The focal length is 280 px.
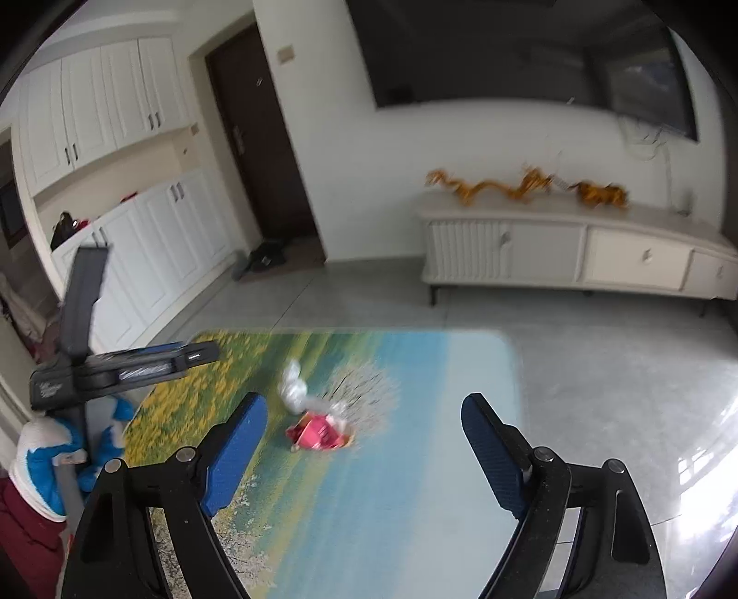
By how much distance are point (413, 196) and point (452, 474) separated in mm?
1172

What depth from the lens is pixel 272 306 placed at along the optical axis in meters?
1.489

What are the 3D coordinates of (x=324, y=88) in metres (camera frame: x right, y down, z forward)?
(-0.177, -1.032, 0.933)

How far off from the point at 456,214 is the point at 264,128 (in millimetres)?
1721

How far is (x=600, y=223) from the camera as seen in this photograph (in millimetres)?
693

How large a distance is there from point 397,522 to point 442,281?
97.8 centimetres

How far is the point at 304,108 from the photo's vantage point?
1.028 metres

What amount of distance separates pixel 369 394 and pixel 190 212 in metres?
2.184

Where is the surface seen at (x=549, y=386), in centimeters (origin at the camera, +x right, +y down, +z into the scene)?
(57.1, 20.4, 72.7)

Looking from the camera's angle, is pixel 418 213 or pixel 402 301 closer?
pixel 418 213

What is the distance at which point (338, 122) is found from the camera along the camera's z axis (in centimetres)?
103.1

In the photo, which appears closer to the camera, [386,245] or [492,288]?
[492,288]

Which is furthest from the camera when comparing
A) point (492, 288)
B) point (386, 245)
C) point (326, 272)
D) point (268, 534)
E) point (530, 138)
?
point (326, 272)

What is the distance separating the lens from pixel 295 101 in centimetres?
101.0

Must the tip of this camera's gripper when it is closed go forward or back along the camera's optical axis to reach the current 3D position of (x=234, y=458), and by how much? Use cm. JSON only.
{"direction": "back", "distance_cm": 5.0}

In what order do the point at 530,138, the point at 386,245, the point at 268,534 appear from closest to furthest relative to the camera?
the point at 268,534 → the point at 530,138 → the point at 386,245

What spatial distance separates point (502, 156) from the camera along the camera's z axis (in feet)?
2.923

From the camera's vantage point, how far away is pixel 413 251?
1347 millimetres

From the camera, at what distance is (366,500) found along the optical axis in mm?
218

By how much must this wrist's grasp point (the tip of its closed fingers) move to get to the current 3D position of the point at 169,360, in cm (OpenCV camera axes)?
(-13.0, -1.1, 2.4)

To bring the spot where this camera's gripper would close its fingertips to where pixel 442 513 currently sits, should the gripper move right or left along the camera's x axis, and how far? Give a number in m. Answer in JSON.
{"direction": "right", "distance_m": 0.064}

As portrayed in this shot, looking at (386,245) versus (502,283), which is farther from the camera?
(386,245)

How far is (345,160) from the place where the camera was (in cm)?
115.1

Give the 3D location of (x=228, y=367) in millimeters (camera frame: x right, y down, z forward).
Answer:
(-217, 74, 411)

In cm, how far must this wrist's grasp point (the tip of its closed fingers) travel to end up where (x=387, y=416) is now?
17.0

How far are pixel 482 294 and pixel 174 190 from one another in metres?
2.148

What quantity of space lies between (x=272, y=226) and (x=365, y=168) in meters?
1.377
